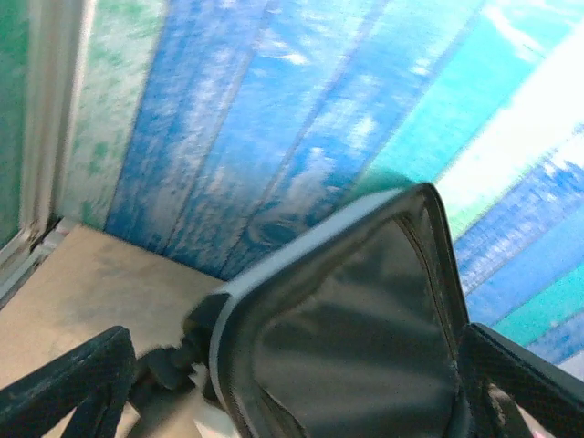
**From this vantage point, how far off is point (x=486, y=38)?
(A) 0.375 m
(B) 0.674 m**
A

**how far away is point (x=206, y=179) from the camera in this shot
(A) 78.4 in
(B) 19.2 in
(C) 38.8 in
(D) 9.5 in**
B

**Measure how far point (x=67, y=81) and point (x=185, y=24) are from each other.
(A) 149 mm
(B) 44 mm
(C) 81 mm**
A

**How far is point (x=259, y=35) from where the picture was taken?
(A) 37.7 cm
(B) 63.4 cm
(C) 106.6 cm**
A

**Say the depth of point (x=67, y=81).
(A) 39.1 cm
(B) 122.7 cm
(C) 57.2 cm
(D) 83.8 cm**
A

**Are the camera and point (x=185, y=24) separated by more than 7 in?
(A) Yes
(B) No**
A

